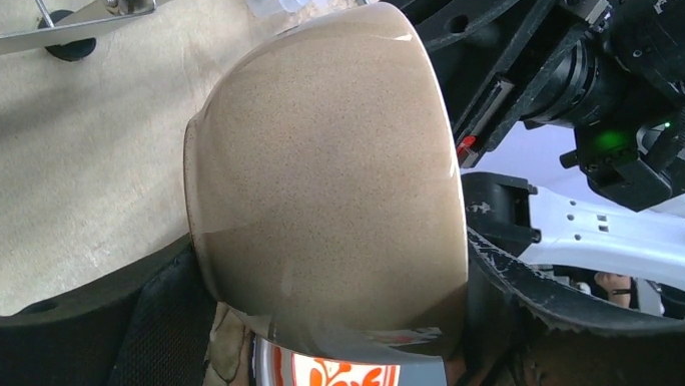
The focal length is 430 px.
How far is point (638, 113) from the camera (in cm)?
23.5
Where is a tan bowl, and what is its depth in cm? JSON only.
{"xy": [324, 180], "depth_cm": 9.2}
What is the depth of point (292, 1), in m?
0.32
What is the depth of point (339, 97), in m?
0.10
